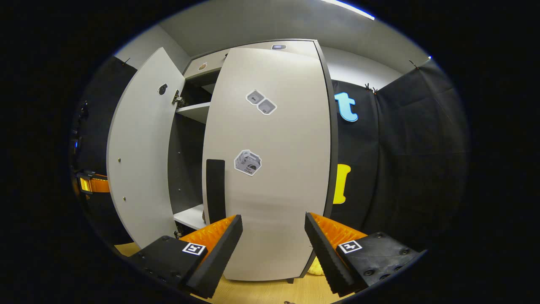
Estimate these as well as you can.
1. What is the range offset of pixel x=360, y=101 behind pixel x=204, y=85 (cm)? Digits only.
35.2
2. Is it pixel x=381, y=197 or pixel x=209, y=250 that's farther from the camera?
pixel x=381, y=197
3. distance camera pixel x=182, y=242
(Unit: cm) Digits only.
6.1
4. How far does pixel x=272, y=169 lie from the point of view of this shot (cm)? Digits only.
25.6
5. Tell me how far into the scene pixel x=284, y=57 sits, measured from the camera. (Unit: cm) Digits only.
27.5
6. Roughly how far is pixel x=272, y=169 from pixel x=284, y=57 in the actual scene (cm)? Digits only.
34.1
